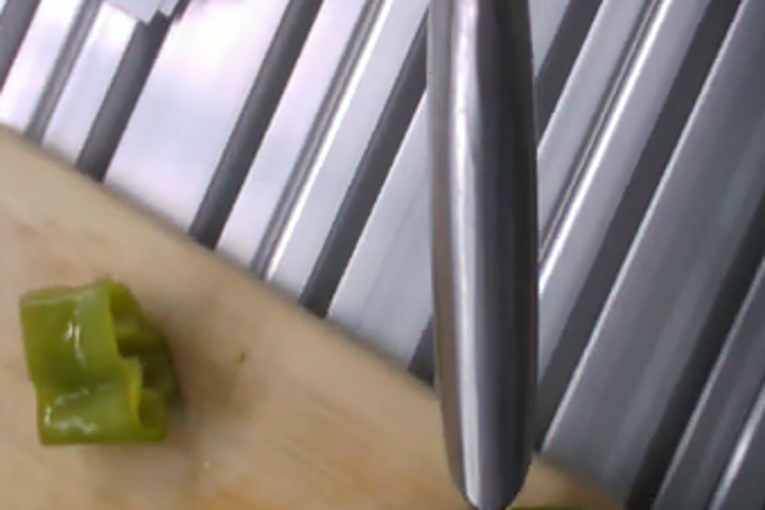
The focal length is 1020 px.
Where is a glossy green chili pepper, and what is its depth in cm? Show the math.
Location: (95, 350)
Opposite edges: (89, 284), (111, 441)
Apparent span = √((111 - 89)² + (441 - 284)²) = 159 px
True span ≈ 4.3 cm
Distance = focal length × true span / apparent span = 1020 × 4.3 / 159 = 27.6 cm
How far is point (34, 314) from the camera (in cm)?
27.7
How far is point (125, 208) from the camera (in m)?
0.300
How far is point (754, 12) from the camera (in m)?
0.319
